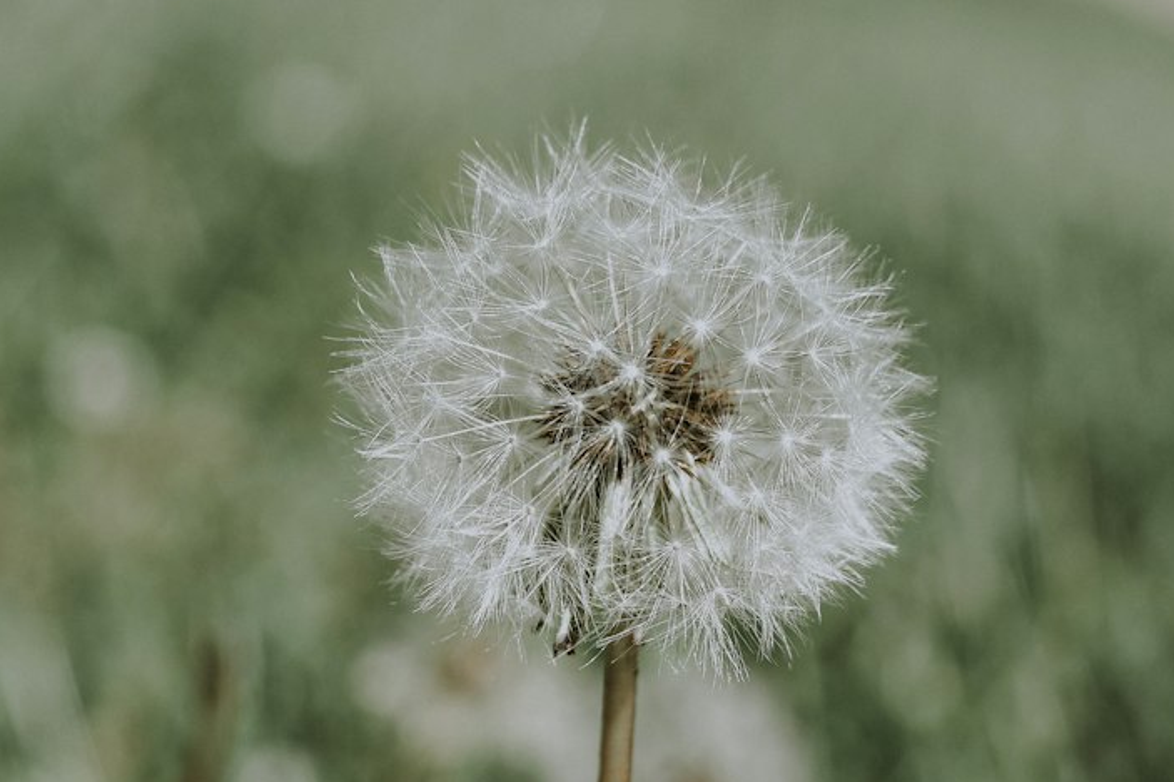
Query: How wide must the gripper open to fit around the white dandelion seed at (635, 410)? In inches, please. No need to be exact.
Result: 2 inches
